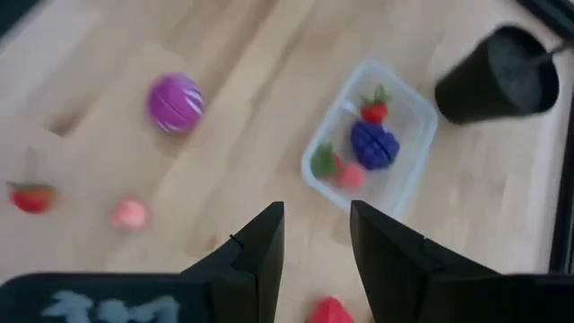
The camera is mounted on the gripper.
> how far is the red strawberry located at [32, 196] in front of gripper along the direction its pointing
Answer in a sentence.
The forward distance from the fingertips along the gripper's pointing direction to the red strawberry located at [32, 196] is 11.5cm.
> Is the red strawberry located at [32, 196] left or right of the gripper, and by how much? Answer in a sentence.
I need to move sideways to line up with the red strawberry located at [32, 196], and the move is 22.1cm left.
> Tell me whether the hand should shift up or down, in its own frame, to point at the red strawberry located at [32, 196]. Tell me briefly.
Move down.
